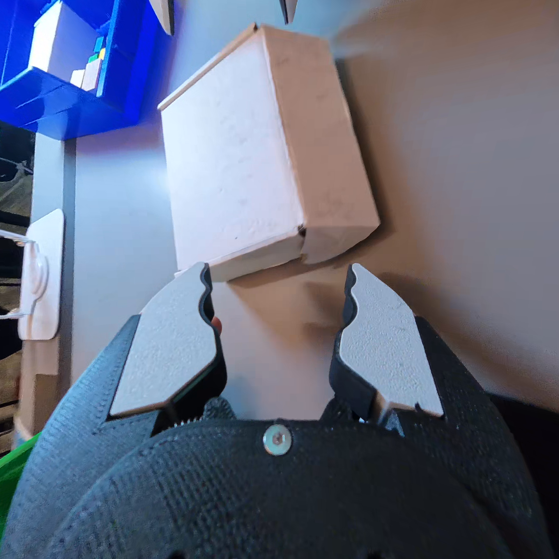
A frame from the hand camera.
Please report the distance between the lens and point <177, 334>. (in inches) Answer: Looks like 3.1 inches.
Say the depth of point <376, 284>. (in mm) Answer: 107 millimeters or so.
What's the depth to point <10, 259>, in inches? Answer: The camera is 55.7 inches from point <10, 259>.
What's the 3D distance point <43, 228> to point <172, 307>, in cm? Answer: Close to 53.8 centimeters.
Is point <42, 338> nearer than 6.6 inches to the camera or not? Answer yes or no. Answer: No.
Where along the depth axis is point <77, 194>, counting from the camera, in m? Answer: Approximately 0.391 meters.
